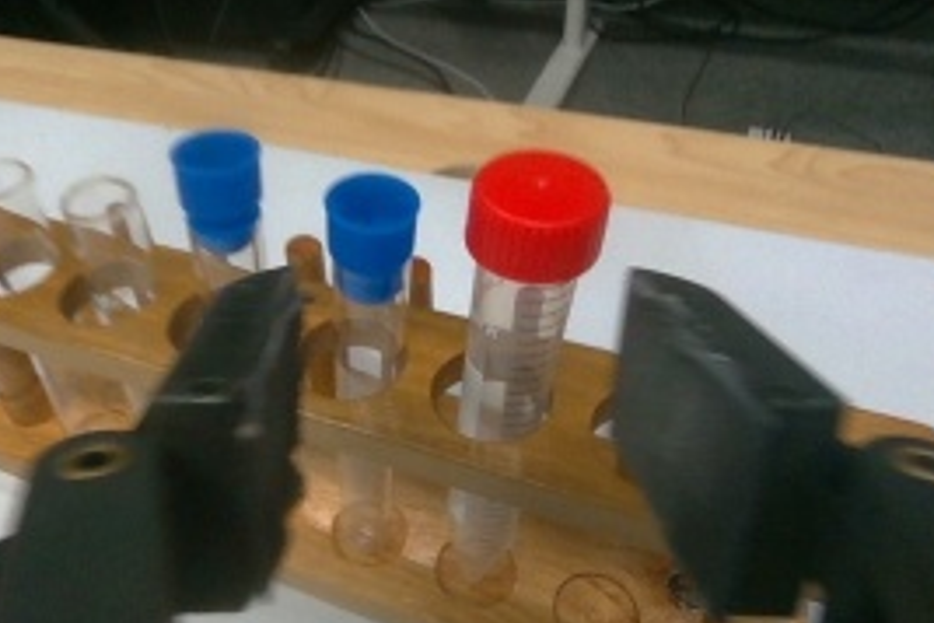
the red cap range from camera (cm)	11.3
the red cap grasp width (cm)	2.0
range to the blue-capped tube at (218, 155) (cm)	13.8
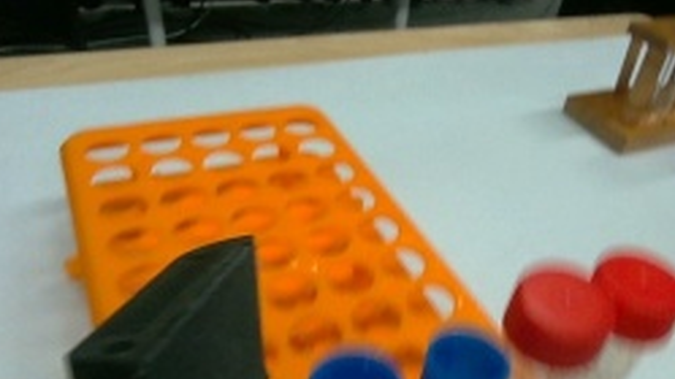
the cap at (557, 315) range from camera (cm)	11.2
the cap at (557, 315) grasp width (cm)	1.9
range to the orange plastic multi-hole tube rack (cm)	25.1
